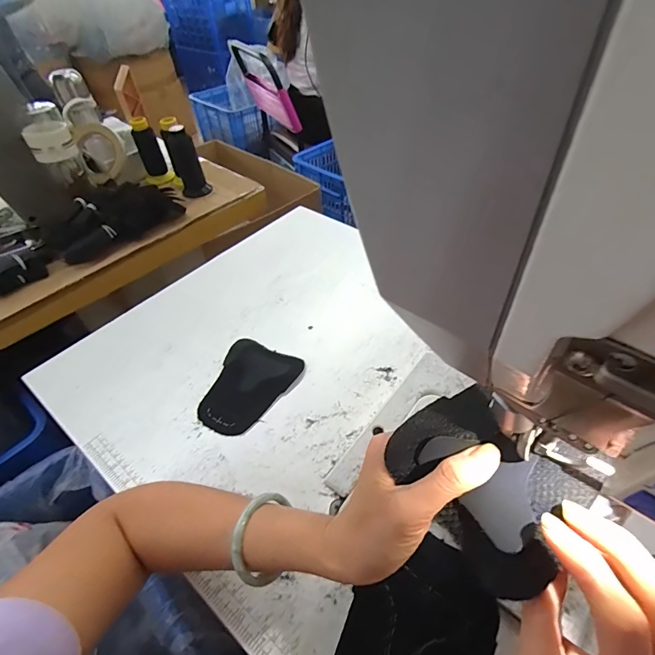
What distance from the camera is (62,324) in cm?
65.4

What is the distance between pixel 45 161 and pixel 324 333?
533 millimetres

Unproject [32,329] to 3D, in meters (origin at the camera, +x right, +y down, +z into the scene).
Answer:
(-0.462, 0.005, 0.624)

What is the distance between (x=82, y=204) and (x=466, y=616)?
0.75 metres

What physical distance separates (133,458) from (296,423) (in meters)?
0.18

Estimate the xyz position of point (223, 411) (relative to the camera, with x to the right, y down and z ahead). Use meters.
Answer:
(-0.121, 0.100, 0.458)

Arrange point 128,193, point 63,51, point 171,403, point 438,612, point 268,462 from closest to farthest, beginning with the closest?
point 438,612 → point 268,462 → point 171,403 → point 128,193 → point 63,51

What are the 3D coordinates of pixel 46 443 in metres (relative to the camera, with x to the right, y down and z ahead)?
(-0.457, 0.191, 0.642)

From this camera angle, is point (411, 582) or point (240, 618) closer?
point (411, 582)

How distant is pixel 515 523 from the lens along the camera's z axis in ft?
0.63

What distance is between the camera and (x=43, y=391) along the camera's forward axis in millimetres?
506

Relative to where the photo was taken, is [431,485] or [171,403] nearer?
[431,485]

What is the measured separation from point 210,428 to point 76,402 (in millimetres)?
180

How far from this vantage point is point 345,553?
0.738ft

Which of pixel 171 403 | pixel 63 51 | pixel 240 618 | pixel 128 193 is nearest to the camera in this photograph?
pixel 240 618

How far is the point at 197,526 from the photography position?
29.2 cm

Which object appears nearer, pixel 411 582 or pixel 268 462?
pixel 411 582

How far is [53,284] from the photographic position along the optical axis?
2.041 feet

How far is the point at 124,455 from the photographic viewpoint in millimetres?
434

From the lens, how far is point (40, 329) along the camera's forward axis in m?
0.63

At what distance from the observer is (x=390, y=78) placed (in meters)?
0.60

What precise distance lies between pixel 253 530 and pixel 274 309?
34.5cm

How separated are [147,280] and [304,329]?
35.5cm
